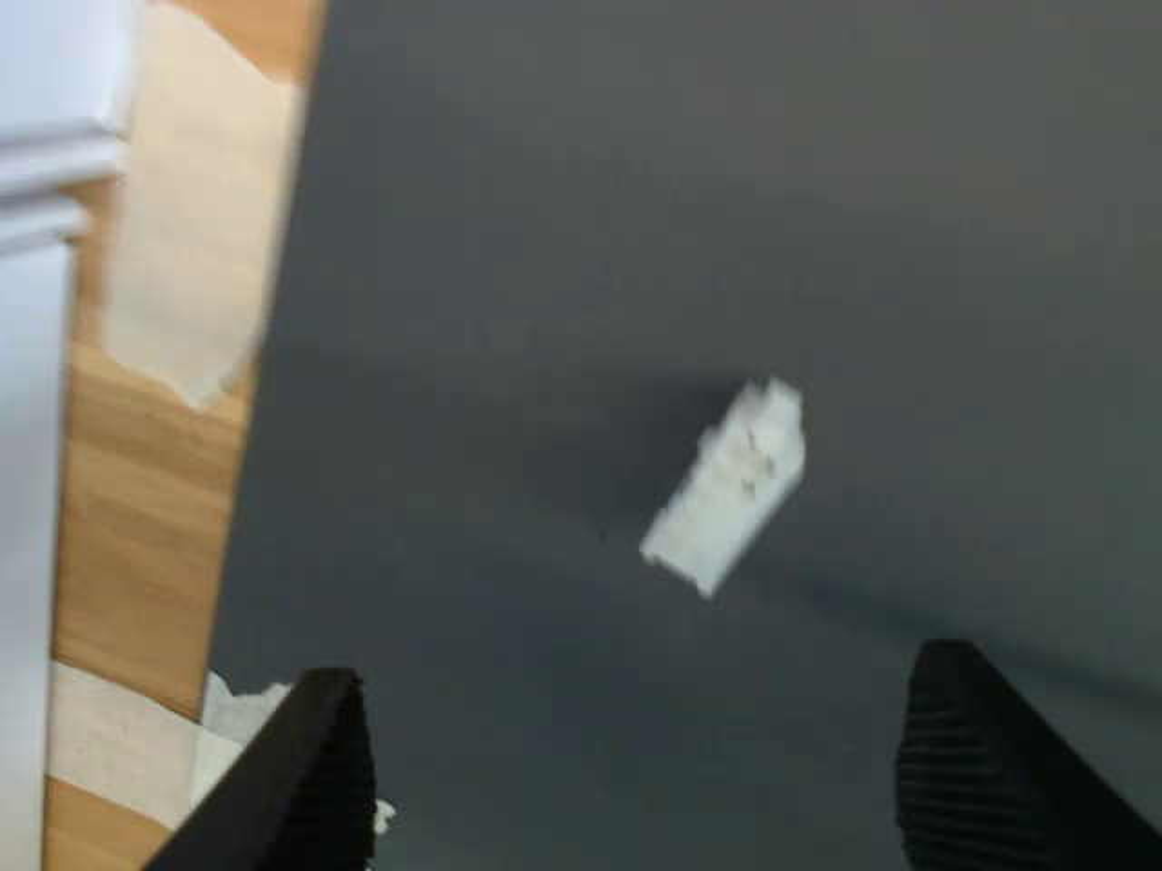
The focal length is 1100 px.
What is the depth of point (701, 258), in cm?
18.1
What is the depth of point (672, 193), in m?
0.179
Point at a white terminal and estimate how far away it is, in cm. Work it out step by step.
Pixel: (723, 487)
Edge pixels: (668, 567), (800, 393)
Size in pixels = √((800 - 668)² + (567 - 393)²) = 218 px
Real size ≈ 3.6 cm
Depth = focal length · real size / size in pixels = 1100 · 3.6 / 218 = 18.2 cm
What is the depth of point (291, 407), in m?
0.206
